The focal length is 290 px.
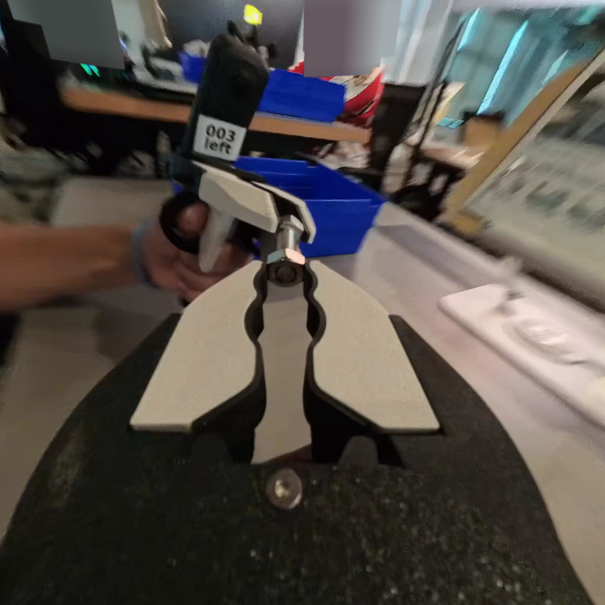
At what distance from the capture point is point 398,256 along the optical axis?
554 mm

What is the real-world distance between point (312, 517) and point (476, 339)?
1.349 ft

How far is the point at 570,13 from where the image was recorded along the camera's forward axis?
406.4 centimetres

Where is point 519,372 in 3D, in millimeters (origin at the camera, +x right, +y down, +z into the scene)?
(249, 79, 358)

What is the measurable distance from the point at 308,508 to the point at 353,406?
0.080 feet

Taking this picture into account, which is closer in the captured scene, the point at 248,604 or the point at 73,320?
the point at 248,604

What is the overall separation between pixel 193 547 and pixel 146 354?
0.05 metres

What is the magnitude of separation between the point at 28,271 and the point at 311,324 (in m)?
0.32

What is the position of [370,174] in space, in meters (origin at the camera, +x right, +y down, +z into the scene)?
(0.319, -0.613, 1.370)

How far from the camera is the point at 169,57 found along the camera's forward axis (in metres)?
2.03

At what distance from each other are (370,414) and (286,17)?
4.46m

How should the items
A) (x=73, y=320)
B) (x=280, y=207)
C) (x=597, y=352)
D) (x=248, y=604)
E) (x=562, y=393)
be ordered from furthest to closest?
(x=597, y=352) > (x=562, y=393) > (x=73, y=320) > (x=280, y=207) > (x=248, y=604)

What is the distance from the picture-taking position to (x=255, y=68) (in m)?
0.20

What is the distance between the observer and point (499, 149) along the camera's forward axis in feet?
1.22

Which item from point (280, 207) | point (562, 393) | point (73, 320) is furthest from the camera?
point (562, 393)

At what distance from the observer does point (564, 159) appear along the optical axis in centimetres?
32.6

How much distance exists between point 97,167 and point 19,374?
2.16 m

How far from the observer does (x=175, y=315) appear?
9.2 centimetres

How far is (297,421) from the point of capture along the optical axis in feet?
0.83

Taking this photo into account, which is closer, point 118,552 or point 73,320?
point 118,552

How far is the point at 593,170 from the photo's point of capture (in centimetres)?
30.8

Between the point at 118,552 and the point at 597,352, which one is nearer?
the point at 118,552

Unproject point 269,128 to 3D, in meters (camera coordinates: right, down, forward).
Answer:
(-0.082, -0.435, 0.697)
